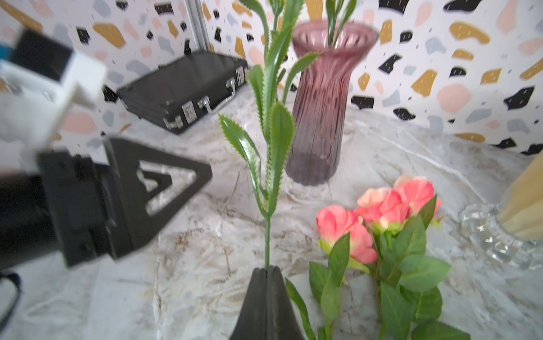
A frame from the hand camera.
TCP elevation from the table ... 18.0 cm
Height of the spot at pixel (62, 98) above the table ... 22.1 cm
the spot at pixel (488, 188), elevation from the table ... 0.0 cm
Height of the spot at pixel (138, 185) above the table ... 19.0 cm
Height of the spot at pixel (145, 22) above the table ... 15.3 cm
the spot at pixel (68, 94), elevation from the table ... 22.2 cm
